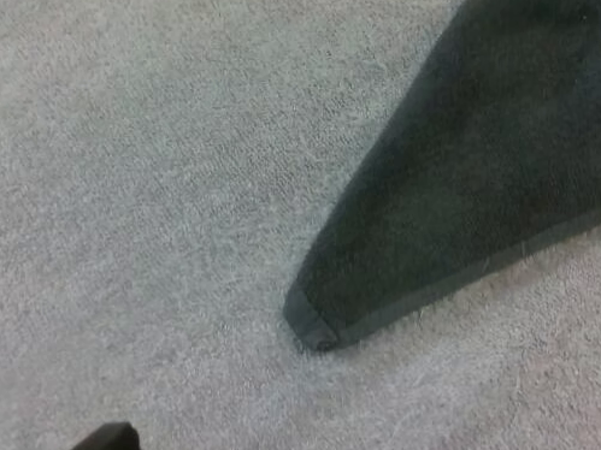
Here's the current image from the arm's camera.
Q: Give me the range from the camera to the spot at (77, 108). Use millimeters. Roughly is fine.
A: 305 millimeters
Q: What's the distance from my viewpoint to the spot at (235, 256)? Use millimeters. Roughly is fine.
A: 281 millimeters
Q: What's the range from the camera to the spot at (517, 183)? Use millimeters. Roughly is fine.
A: 277 millimeters
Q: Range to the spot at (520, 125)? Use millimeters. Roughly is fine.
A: 285 millimeters
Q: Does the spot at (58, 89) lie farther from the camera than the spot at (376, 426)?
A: yes
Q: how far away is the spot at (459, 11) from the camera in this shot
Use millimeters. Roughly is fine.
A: 305 millimeters
